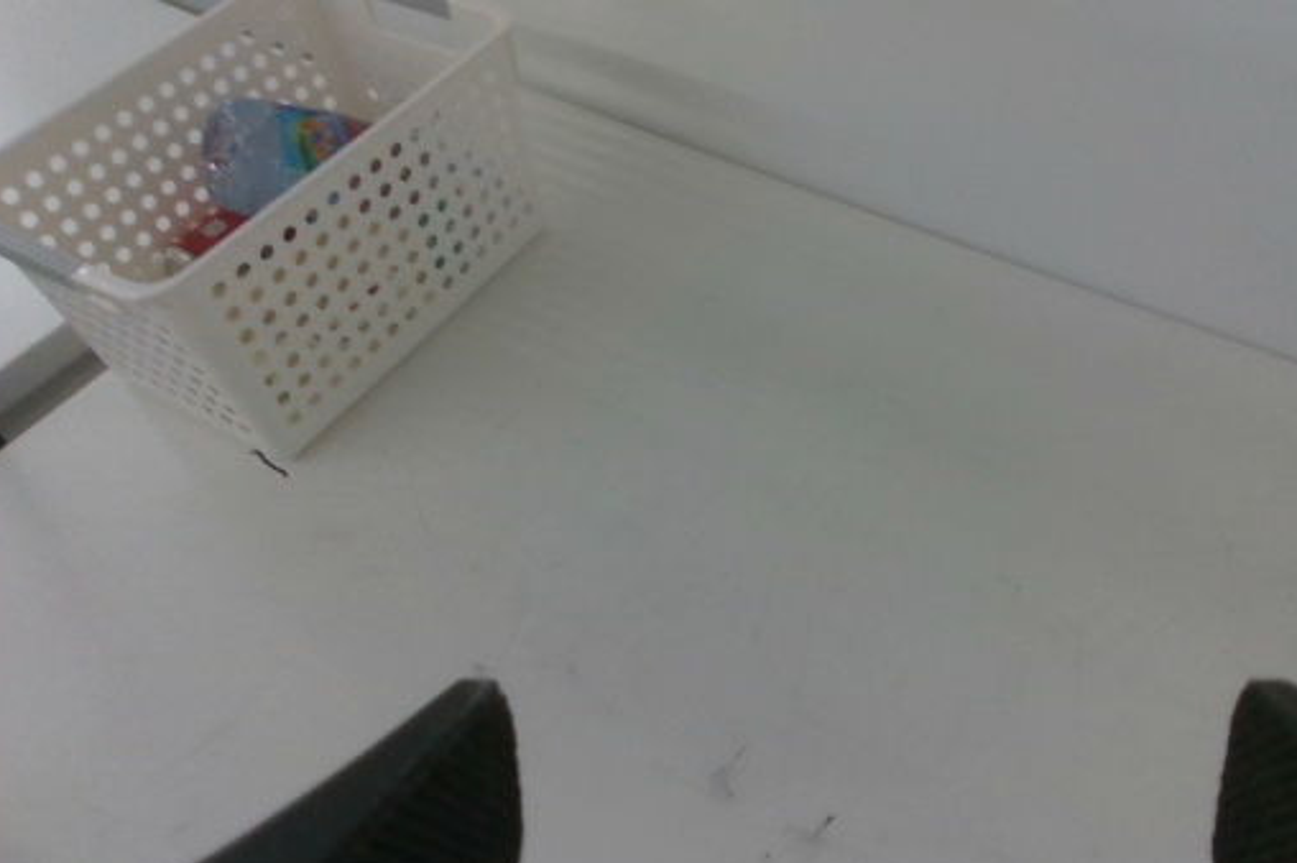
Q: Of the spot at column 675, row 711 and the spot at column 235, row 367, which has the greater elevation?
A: The spot at column 235, row 367.
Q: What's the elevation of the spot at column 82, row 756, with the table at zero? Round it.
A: Approximately 0 centimetres.
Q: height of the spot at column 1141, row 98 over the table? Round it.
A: Approximately 13 centimetres.
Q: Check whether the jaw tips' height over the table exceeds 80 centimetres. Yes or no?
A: No.
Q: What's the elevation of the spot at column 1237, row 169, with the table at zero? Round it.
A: Approximately 11 centimetres.
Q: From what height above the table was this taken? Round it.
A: Approximately 49 centimetres.
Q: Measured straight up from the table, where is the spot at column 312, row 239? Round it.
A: Approximately 12 centimetres.
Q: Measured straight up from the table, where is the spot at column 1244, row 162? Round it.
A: Approximately 11 centimetres.
